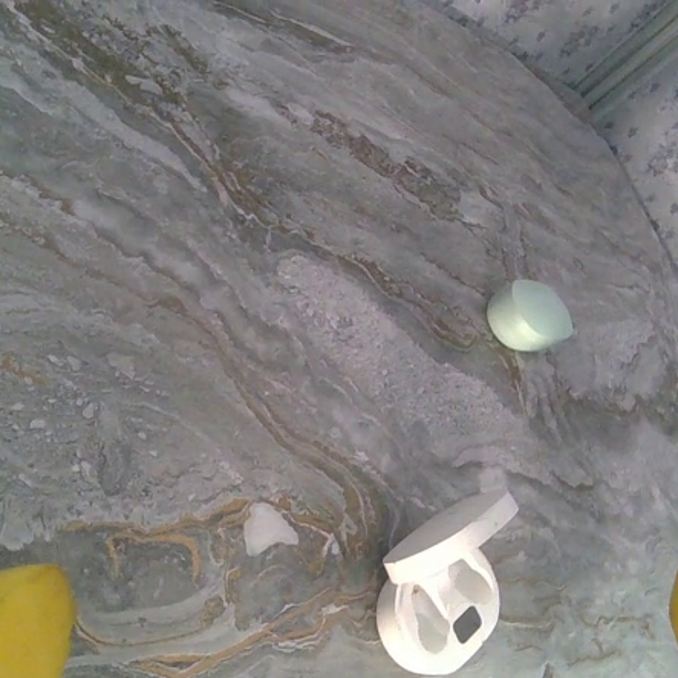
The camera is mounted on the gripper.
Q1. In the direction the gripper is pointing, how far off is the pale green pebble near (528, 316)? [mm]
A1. 259 mm

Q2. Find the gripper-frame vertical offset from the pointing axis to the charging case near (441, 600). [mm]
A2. Down: 103 mm

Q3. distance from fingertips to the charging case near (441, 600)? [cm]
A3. 14.3 cm

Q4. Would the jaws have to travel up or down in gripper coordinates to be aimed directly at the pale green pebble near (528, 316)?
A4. Down

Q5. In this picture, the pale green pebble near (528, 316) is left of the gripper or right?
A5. Right

